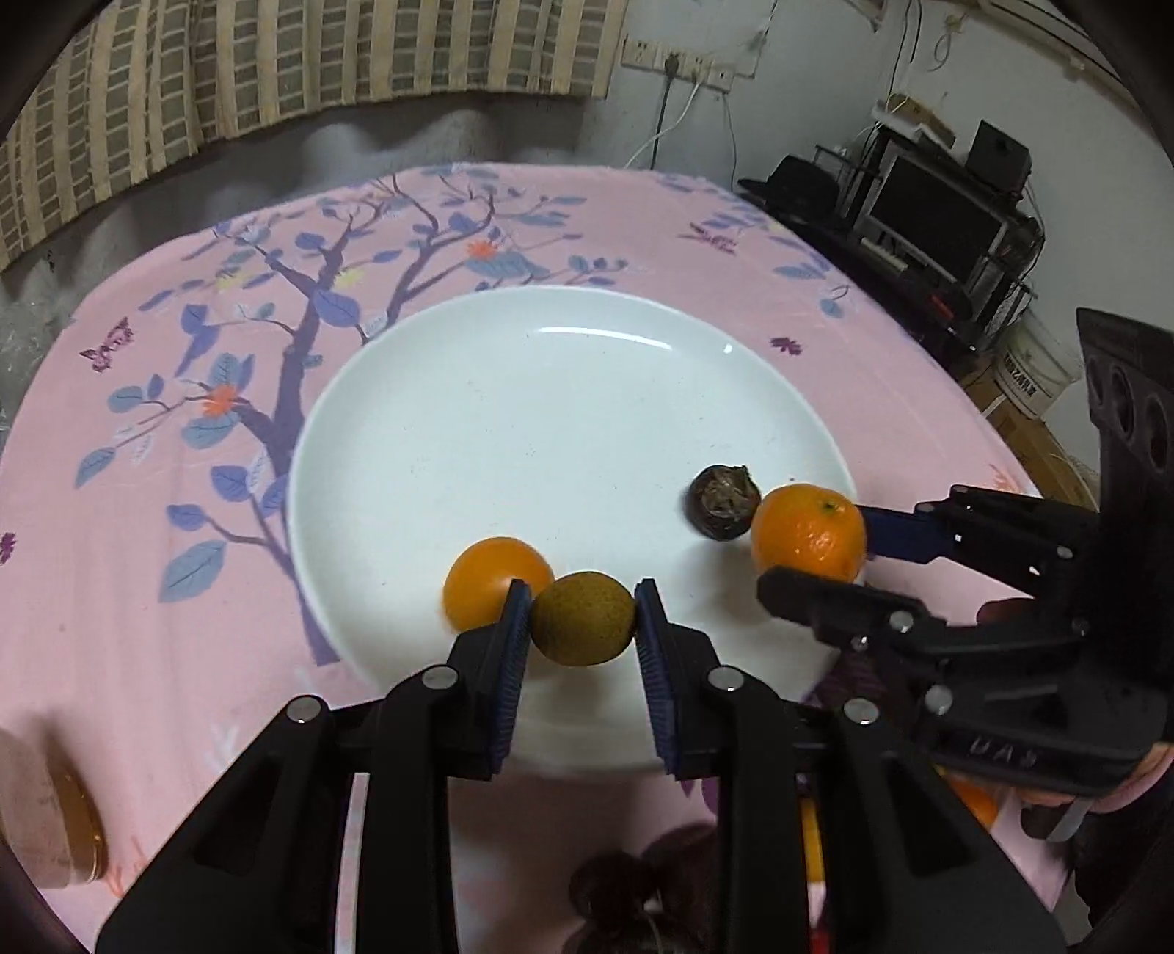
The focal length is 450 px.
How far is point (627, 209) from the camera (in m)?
0.446
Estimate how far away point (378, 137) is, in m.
0.639
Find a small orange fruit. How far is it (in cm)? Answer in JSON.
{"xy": [485, 577], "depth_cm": 13.9}
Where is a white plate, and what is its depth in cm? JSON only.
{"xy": [514, 412], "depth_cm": 22.8}
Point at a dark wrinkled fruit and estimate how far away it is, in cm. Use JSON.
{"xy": [723, 501], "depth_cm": 19.0}
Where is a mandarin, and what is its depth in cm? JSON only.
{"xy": [808, 530], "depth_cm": 12.8}
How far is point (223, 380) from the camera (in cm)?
21.3
